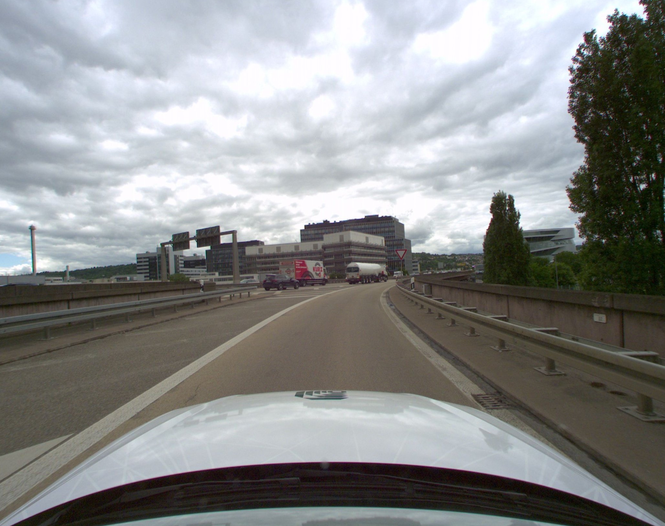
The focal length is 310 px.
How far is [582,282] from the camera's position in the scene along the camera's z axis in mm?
17637

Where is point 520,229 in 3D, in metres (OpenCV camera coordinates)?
(30.12, -5.26, 52.74)

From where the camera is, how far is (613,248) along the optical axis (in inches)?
616

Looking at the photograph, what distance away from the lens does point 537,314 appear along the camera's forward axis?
6.55 meters

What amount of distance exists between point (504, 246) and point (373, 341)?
5304cm

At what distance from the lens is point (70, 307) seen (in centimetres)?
858

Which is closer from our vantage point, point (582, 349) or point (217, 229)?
point (582, 349)

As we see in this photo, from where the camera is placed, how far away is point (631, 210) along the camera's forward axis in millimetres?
15545

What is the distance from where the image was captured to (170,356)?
19.2 ft

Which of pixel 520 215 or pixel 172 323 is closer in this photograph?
pixel 172 323

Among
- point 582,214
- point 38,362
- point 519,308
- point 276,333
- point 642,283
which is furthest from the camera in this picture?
point 582,214

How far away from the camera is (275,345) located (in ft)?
22.0

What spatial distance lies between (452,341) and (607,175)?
15.1 metres

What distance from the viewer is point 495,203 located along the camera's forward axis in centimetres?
5394

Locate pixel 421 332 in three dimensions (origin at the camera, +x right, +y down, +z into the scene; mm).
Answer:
(2246, 1774, 8139)

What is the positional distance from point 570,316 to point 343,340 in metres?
4.22

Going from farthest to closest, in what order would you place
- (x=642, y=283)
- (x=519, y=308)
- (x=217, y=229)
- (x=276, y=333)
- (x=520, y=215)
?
(x=520, y=215)
(x=217, y=229)
(x=642, y=283)
(x=276, y=333)
(x=519, y=308)

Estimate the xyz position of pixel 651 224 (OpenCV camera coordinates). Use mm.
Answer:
(14748, -1725, 15504)

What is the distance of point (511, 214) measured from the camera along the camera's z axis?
52112 mm

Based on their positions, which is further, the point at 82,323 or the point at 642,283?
the point at 642,283

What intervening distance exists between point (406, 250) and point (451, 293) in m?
9.77

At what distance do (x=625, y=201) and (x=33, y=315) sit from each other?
2323 cm

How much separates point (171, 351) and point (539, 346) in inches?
248
